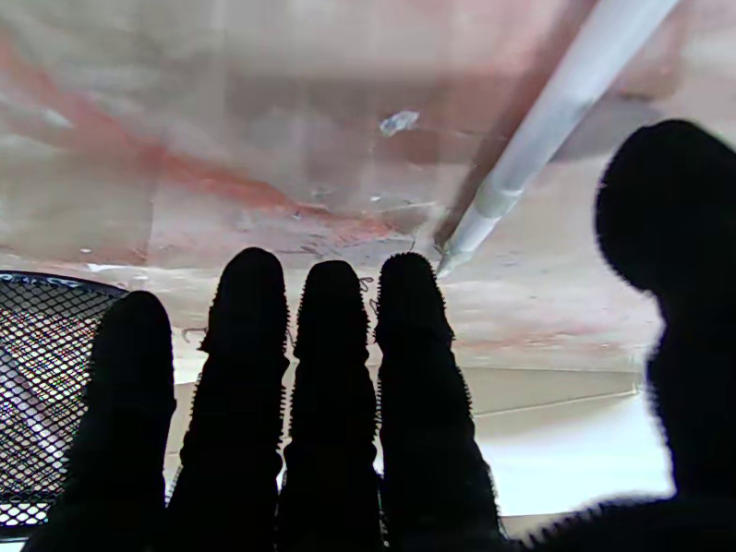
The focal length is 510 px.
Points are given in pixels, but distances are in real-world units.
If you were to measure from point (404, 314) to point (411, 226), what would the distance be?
42 millimetres

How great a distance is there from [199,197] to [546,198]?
3.58 inches

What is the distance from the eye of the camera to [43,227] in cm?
15.1

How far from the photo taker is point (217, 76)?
84 millimetres

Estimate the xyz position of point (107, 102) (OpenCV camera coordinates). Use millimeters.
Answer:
(-48, -32, 90)

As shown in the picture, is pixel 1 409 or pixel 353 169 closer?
pixel 353 169

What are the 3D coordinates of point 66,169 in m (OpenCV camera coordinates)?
(-0.072, -0.026, 0.115)

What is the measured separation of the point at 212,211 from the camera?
5.54 inches

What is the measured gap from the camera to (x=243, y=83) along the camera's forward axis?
0.285ft

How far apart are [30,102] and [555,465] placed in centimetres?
52.9

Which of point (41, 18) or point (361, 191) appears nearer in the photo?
point (41, 18)

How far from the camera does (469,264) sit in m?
0.190

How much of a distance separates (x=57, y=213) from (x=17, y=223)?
2.0 centimetres

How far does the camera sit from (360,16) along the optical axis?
7.3 cm

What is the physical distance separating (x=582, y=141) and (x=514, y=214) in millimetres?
40

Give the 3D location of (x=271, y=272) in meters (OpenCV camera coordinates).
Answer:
(-0.024, -0.001, 0.122)

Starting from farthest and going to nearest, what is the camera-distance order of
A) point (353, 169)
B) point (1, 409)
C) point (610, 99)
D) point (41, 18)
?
point (1, 409), point (353, 169), point (610, 99), point (41, 18)

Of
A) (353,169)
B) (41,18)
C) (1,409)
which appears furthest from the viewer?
(1,409)

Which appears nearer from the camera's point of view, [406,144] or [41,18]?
[41,18]

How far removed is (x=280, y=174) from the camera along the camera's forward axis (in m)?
0.120

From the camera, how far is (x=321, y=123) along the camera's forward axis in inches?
3.87

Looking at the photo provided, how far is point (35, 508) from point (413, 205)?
18.8 centimetres

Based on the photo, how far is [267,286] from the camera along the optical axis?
0.390 feet
